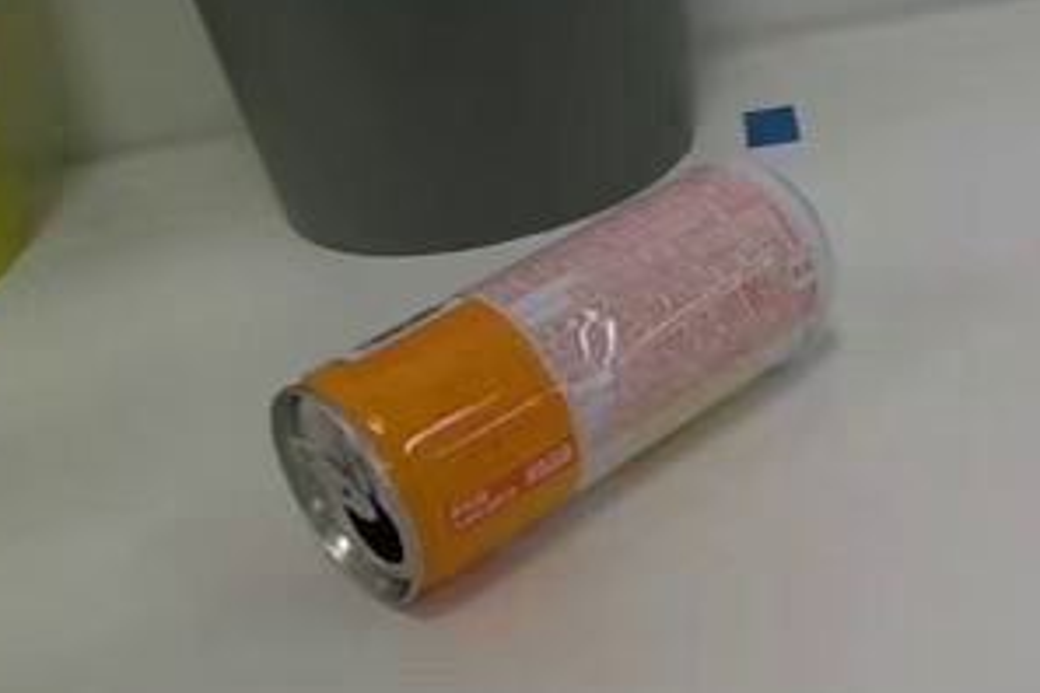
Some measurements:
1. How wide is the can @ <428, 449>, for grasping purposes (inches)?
About 1.9 in, judging by the image.
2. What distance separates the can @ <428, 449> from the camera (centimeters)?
I'd say 27.3 cm.
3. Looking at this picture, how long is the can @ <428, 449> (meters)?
About 0.138 m, I think.
